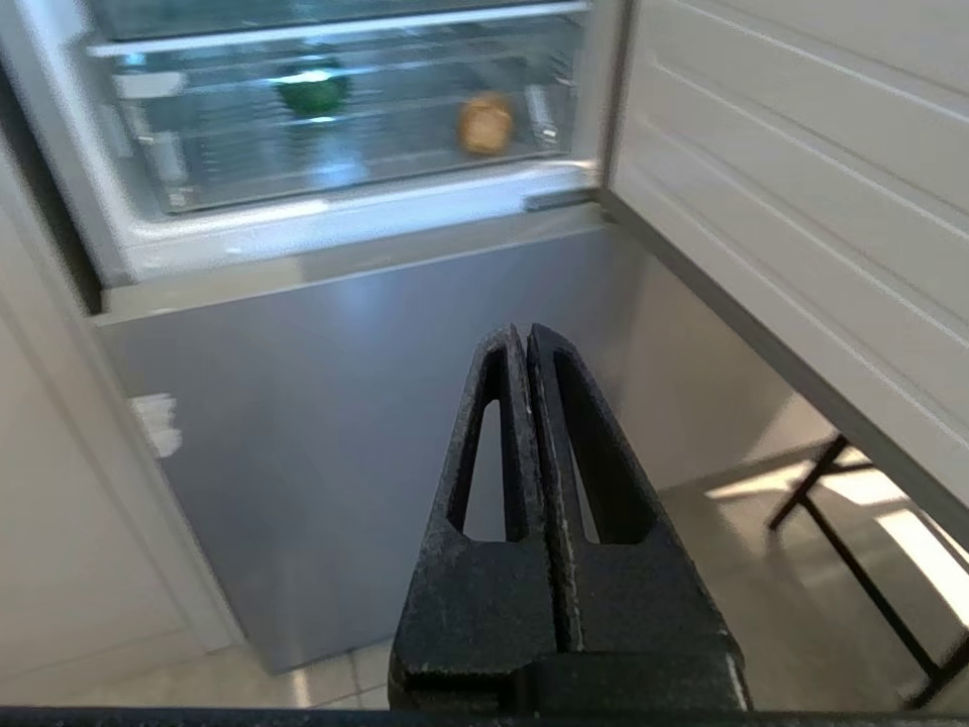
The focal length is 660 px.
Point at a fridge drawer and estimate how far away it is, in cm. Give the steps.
Position in the image: (272, 117)
Edge pixels: (128, 132), (574, 81)
Size in the image = √((574 − 128)² + (132 − 81)²) = 449 px
True size ≈ 46.8 cm
Depth = focal length × true size / size in the image = 660 × 46.8 / 449 = 68.8 cm
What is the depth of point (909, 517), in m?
1.364
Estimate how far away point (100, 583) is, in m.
0.976
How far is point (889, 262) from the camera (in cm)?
42.1
